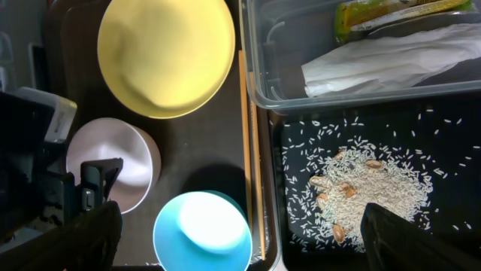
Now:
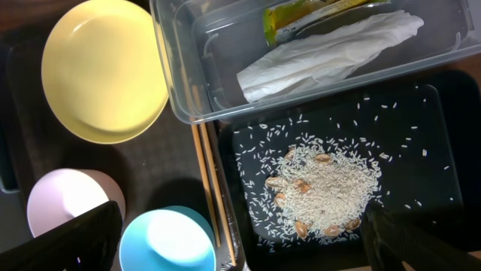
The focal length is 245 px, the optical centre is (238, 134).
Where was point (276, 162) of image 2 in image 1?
[324, 162]
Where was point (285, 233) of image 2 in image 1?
[320, 235]
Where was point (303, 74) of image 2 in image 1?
[371, 76]
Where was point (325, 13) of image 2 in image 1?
[404, 16]
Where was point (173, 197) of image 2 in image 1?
[212, 182]
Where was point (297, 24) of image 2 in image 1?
[374, 23]
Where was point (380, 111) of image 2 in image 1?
[442, 125]
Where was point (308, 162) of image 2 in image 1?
[357, 167]
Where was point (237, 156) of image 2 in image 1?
[284, 149]
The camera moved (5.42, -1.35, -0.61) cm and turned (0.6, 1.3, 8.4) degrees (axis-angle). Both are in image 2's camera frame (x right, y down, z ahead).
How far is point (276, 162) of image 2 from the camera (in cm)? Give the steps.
Match in image 1: (324, 162)
Lens distortion: small
Without the rotation = (324, 162) rotated by (-0.6, -1.3, -8.4) degrees = (321, 152)
Parallax in x = 321 - 276 = 45 px
Pixels from centre = 321 - 238 = 83 px
Depth = (focal length * move right - pixels from centre * move ahead) / parallax = (245 * 5.42 - 83 * (-0.61)) / 45 = (1327.9 - (-50.63)) / 45 = 1378.53 / 45 = 30.6 cm
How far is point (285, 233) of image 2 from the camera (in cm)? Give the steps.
Match in image 1: (320, 235)
Lens distortion: small
Without the rotation = (320, 235) rotated by (-0.6, -1.3, -8.4) degrees = (328, 225)
Parallax in x = 328 - 285 = 43 px
Pixels from centre = 328 - 238 = 90 px
Depth = (focal length * move right - pixels from centre * move ahead) / parallax = (245 * 5.42 - 90 * (-0.61)) / 43 = (1327.9 - (-54.9)) / 43 = 1382.8 / 43 = 32.2 cm
